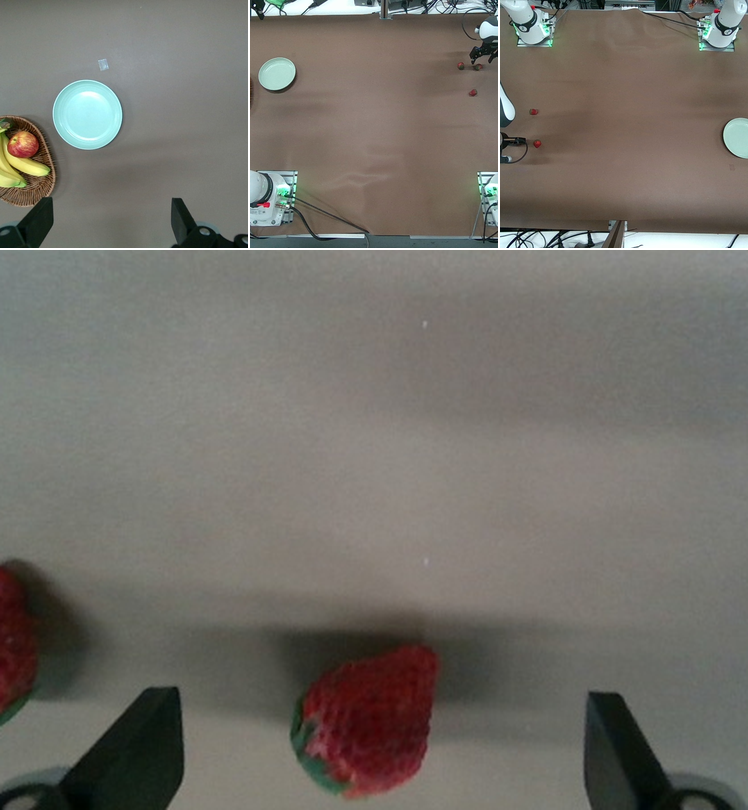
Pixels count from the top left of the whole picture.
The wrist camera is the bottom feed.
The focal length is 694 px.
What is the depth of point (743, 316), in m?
0.142
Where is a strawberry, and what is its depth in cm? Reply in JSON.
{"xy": [370, 718], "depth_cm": 15.3}
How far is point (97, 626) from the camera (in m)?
0.169
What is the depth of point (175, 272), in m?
0.142
